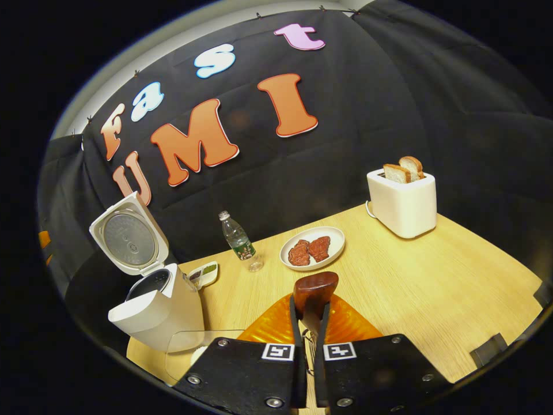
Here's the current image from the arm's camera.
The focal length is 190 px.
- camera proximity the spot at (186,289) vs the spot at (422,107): The spot at (186,289).
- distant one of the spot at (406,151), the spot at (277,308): The spot at (406,151).
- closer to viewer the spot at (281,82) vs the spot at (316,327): The spot at (316,327).
